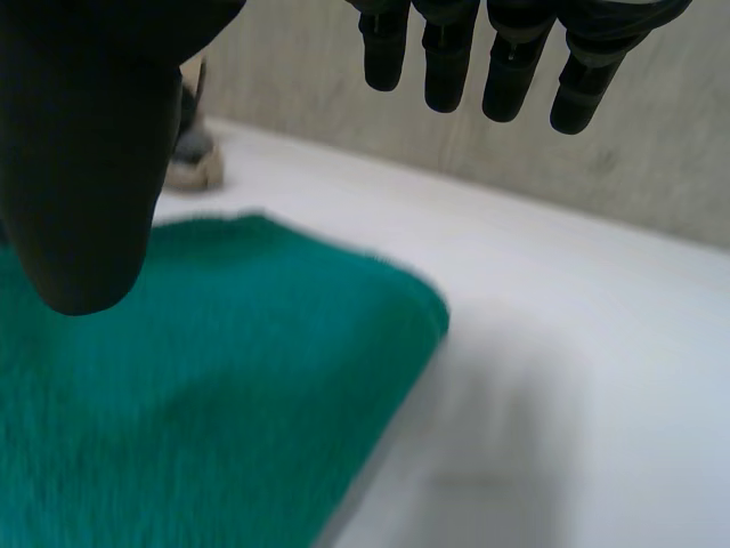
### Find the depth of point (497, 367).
26.0 cm or so.

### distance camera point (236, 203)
Maybe 45.7 cm.

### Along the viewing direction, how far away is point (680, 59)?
Depth: 49.5 cm.

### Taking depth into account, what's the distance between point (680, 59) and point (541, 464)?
Around 51.5 cm.

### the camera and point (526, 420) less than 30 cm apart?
yep

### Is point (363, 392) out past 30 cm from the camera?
nope

